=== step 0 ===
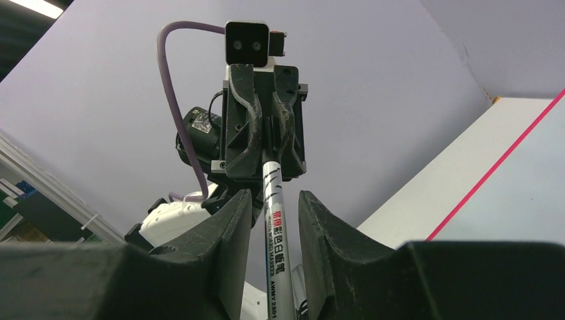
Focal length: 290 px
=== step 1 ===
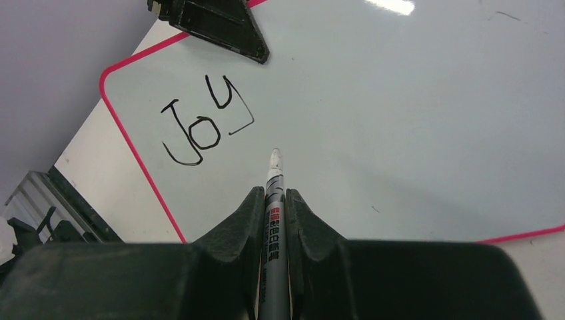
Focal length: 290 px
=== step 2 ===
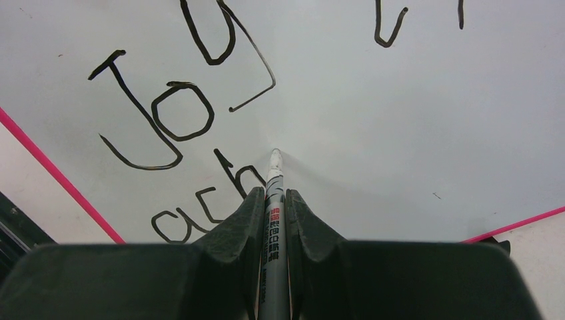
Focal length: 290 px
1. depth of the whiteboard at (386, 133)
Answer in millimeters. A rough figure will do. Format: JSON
{"estimate_mm": 193}
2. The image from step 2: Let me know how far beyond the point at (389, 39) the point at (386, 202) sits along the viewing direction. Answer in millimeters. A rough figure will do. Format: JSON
{"estimate_mm": 62}
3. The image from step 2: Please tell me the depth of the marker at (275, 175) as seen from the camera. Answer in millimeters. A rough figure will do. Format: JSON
{"estimate_mm": 158}
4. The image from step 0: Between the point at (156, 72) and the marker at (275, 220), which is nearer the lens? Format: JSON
{"estimate": "marker at (275, 220)"}
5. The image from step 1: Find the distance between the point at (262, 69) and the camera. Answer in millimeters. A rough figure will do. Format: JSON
{"estimate_mm": 285}
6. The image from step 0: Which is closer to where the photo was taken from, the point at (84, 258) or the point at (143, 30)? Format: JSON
{"estimate": "point at (84, 258)"}
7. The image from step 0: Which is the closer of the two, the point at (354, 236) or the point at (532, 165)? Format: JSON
{"estimate": "point at (354, 236)"}
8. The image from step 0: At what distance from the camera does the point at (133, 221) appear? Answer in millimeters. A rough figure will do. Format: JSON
{"estimate_mm": 808}
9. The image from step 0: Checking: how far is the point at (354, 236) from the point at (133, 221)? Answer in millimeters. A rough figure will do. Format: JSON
{"estimate_mm": 857}
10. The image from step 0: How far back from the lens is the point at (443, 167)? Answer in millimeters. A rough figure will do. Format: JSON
{"estimate_mm": 753}
